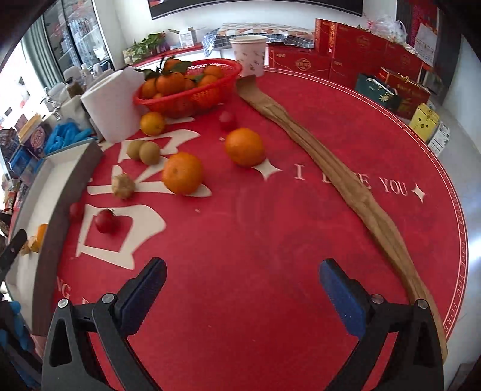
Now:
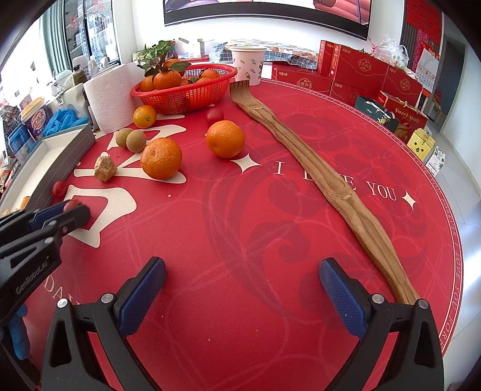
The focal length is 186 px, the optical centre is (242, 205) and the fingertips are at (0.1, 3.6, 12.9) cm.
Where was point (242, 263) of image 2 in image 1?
[276, 271]
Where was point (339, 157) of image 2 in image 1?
[352, 153]
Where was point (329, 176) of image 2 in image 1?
[346, 179]
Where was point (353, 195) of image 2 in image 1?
[369, 196]
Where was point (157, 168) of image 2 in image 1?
[182, 186]
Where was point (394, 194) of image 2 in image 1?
[405, 188]
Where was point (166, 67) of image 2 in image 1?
[167, 70]
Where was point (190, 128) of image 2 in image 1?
[203, 133]
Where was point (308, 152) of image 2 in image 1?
[325, 153]
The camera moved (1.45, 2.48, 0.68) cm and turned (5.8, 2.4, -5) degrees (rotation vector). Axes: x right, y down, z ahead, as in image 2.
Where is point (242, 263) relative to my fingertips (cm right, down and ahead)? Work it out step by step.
Same point in image 1: (276, 271)
Lens distortion: too large to triangulate
Estimated depth ≈ 11.6 cm
Right of the camera = (x - centre x) · depth / focal length = (242 - 242) · 11.6 / 186 = 0.0 cm
Down from the camera = (y - centre y) · depth / focal length = (263 - 205) · 11.6 / 186 = 3.6 cm
Offset = (right, down, depth) - fingertips = (0.0, 3.6, 11.6) - (0.1, 3.6, 12.9) = (-0.1, 0.0, -1.3) cm
Between the fingers? yes
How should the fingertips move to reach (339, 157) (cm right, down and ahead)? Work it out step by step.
Same point in image 1: (352, 153)
Lens distortion: large, but it mostly cancels out here
With the camera's turn undone = (352, 153) rotated by (-5.8, -2.4, 5) degrees = (343, 183)
Shift in y = 183 - 157 = 26 px
Pixels from centre = 183 - 205 = -22 px
Depth = (focal length · move down - pixels from centre · move ahead) / shift = (186 · 2.48 - (-22) · 0.68) / 26 = (461.28 - (-14.96)) / 26 = 476.24 / 26 = 18.3 cm
Right of the camera ≈ 10.9 cm
Down from the camera ≈ -5.4 cm
Offset = (right, down, depth) - fingertips = (10.9, -5.4, 18.3) - (0.1, 3.6, 12.9) = (10.8, -9.0, 5.4) cm
Between the fingers? no
